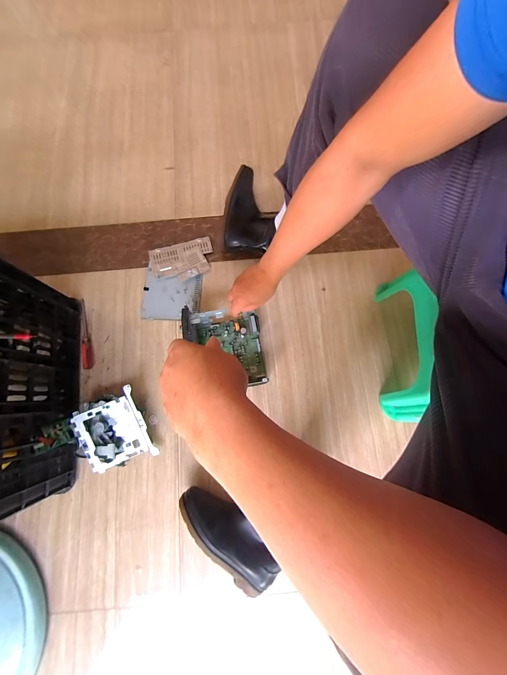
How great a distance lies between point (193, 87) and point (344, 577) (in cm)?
126.7

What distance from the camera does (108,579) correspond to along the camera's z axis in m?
0.593

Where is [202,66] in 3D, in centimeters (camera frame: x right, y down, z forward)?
(-18.2, -96.4, 92.1)

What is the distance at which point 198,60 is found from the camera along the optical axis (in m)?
0.931

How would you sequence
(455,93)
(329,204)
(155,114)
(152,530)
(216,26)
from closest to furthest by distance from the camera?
1. (455,93)
2. (329,204)
3. (152,530)
4. (155,114)
5. (216,26)

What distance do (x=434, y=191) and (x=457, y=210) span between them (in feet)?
0.122

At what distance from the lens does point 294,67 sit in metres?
0.915

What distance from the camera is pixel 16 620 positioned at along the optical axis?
1.847 ft

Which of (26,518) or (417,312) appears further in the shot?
(26,518)

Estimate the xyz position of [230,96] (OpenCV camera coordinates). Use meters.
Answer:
(-0.079, -0.829, 0.890)

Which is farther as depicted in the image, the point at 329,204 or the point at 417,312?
the point at 417,312

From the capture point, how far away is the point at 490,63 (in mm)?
185

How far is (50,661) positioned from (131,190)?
1.219 metres

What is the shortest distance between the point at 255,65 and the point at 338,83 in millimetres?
875

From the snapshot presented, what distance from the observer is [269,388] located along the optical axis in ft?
2.186

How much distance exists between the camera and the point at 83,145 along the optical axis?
33.28 inches

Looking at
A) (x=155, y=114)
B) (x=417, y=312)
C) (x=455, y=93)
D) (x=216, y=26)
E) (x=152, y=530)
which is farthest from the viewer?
(x=216, y=26)

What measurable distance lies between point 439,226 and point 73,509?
93.3 cm

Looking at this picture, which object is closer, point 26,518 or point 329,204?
point 329,204

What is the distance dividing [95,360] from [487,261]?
817mm

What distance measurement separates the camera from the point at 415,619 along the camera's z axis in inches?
4.34

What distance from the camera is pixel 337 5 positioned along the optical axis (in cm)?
104.0

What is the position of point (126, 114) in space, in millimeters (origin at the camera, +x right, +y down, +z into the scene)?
(-430, -758, 881)
